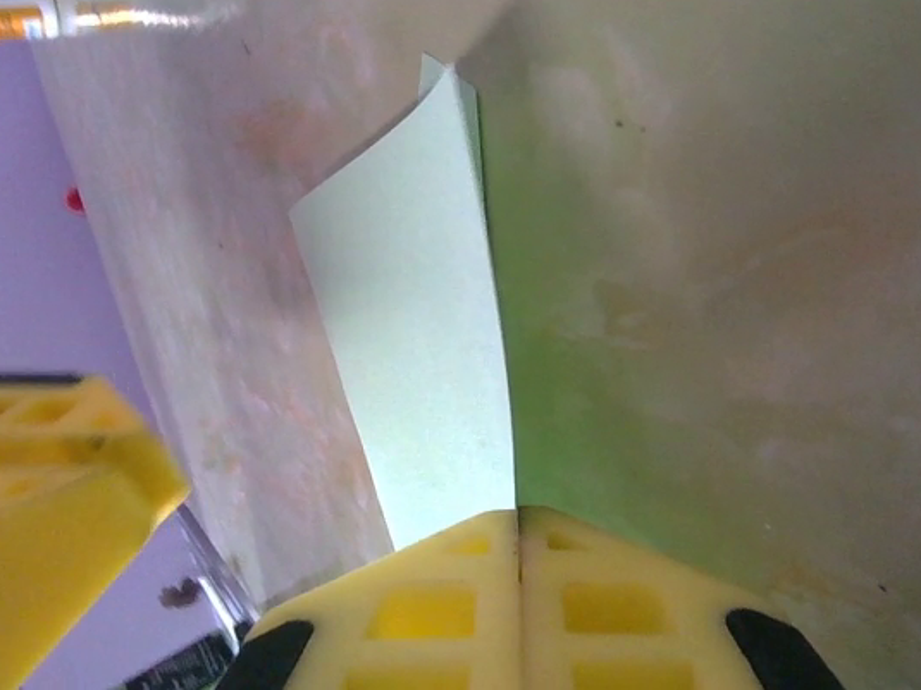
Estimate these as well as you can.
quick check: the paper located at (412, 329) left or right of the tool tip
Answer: left
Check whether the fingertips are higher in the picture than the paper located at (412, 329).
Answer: no
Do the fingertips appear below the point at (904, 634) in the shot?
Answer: no
